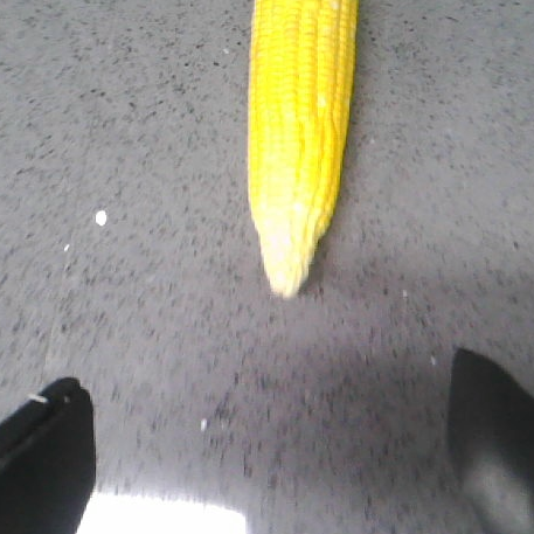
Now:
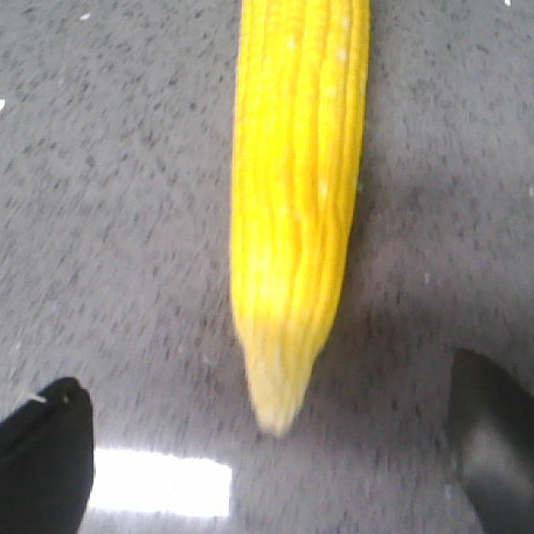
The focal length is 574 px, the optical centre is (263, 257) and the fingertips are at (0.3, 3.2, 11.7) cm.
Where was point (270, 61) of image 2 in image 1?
[279, 9]
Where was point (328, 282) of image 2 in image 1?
[326, 175]
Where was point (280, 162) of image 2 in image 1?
[287, 81]
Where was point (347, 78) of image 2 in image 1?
[339, 23]
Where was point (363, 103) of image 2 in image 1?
[354, 45]
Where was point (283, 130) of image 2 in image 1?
[289, 58]
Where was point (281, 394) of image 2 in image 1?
[290, 262]
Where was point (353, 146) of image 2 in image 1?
[345, 75]
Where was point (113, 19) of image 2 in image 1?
out of view
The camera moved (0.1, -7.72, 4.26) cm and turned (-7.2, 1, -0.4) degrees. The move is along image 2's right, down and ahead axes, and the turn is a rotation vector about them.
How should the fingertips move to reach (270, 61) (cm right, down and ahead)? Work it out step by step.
Same point in image 1: (279, 9)
Lens distortion: small
Corrected for the turn = (279, 9) rotated by (7.2, -1, 0.4) degrees = (272, -82)
Disparity in y = -82 - 61 = -143 px
Pixels from centre = -82 - 257 = -339 px
Depth = (focal length * move down - pixels from centre * move ahead) / disparity = (574 * (-7.72) - (-339) * 4.26) / (-143) = (-4431.28 - (-1444.14)) / (-143) = -2987.14 / (-143) = 20.9 cm
Right of the camera = (x - centre x) * depth / focal length = (270 - 263) * 20.9 / 574 = 0.3 cm
Down from the camera = (y - centre y) * depth / focal length = (61 - 257) * 20.9 / 574 = -7.1 cm
From the fingertips = (right, down, depth) - fingertips = (0.3, -7.1, 20.9) - (0.3, 3.2, 11.7) = (0.0, -10.3, 9.2) cm
Between the fingers? no
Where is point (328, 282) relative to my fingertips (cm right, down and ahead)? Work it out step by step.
Same point in image 1: (326, 175)
Lens distortion: small
Corrected for the turn = (326, 175) rotated by (7.2, -1, 0.4) degrees = (318, 100)
Disparity in y = 100 - 282 = -182 px
Pixels from centre = 100 - 257 = -157 px
Depth = (focal length * move down - pixels from centre * move ahead) / disparity = (574 * (-7.72) - (-157) * 4.26) / (-182) = (-4431.28 - (-668.82)) / (-182) = -3762.46 / (-182) = 20.7 cm
Right of the camera = (x - centre x) * depth / focal length = (328 - 263) * 20.7 / 574 = 2.3 cm
Down from the camera = (y - centre y) * depth / focal length = (282 - 257) * 20.7 / 574 = 0.9 cm
From the fingertips = (right, down, depth) - fingertips = (2.3, 0.9, 20.7) - (0.3, 3.2, 11.7) = (2.0, -2.3, 9.0) cm
Between the fingers? no
